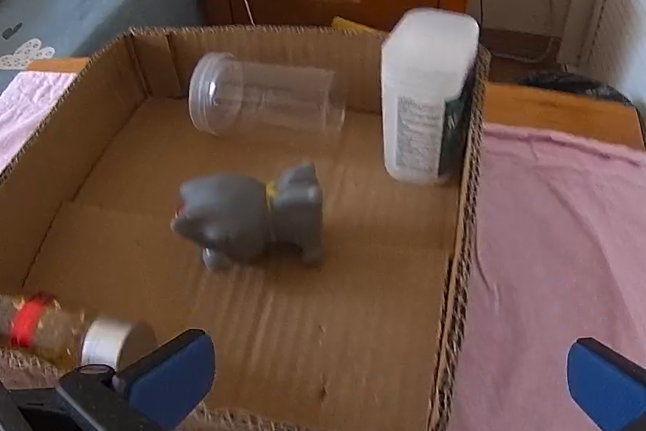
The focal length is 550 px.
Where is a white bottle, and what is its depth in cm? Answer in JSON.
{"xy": [430, 52], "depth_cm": 27.6}
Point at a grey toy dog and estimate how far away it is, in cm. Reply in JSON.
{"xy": [233, 215], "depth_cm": 24.9}
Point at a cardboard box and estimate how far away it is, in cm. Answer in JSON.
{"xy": [339, 356], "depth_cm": 25.1}
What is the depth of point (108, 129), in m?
0.34
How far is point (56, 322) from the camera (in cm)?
21.0
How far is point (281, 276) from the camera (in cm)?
27.8
